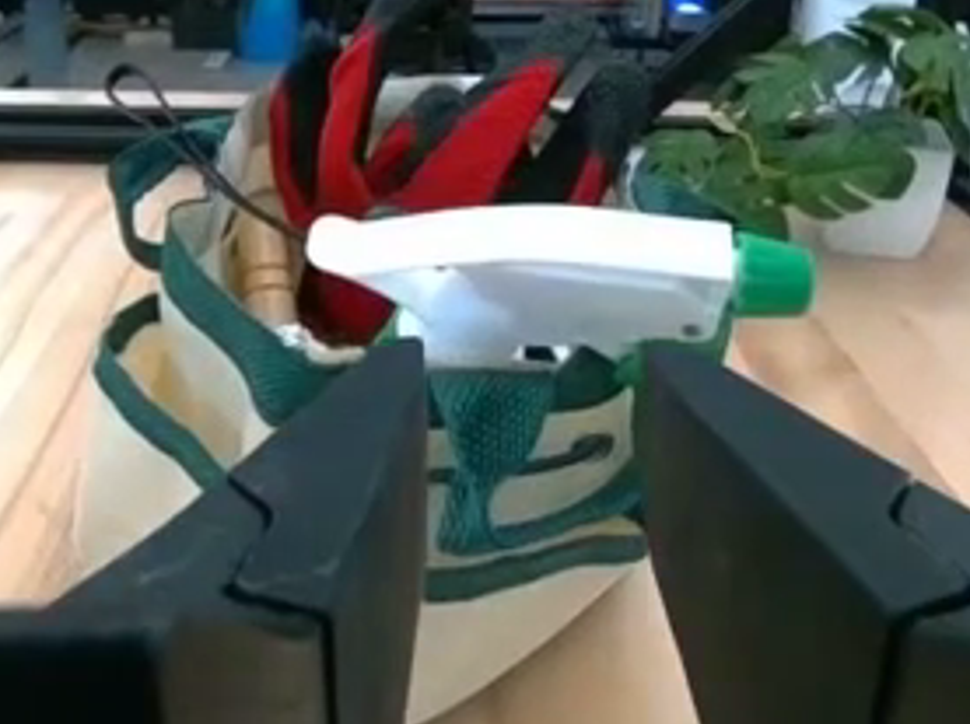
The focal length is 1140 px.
[request] Does the spray bottle at x=527, y=274 fit in 4.5 cm of space side to side? Reply YES or NO.
[reply] YES
[request] If you measured the spray bottle at x=527, y=274 with a tape, what would you get along its longest side? (Unit: centimeters)
[reply] 8.2
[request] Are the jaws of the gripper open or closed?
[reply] Open, with a gap between them.
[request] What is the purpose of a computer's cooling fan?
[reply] A cooling fan moves air through the computer to carry heat away from its components.
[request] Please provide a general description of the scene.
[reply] A beige fabric bag with green trim stands on a light wooden surface, holding red and black gloves, a wooden handle and other items. A white spray trigger with a green nozzle is in front of the gloves, between and above two dark gripper jaws. A leafy plant in a pale pot is at the upper right, and the background is cluttered.
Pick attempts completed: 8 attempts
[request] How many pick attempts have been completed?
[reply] A total of 8 attempts have been completed.
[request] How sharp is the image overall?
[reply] The image is somewhat soft and blurry, with little fine detail visible.
[request] What distance separates the spray bottle at x=527, y=274 from the camera? (Unit: centimeters)
[reply] 20.7
